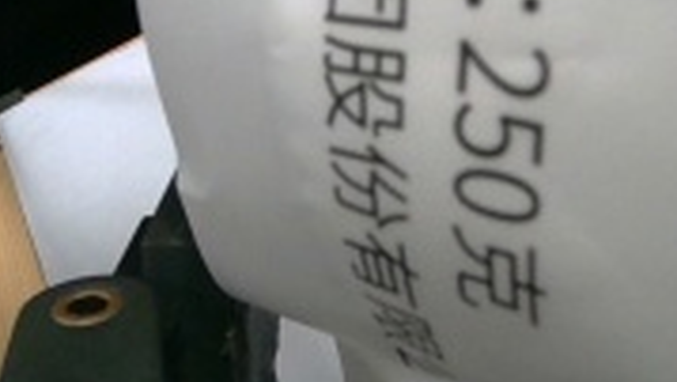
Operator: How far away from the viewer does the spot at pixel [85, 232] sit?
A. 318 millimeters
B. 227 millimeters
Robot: A
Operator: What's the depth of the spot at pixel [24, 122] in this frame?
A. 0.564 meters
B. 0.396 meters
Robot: B
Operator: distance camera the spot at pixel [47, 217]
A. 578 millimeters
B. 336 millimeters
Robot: B
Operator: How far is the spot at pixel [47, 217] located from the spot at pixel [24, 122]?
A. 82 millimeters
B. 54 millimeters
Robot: A
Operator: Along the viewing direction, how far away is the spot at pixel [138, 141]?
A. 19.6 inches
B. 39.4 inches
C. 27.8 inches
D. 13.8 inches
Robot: D
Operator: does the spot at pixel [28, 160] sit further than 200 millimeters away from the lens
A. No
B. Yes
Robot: B
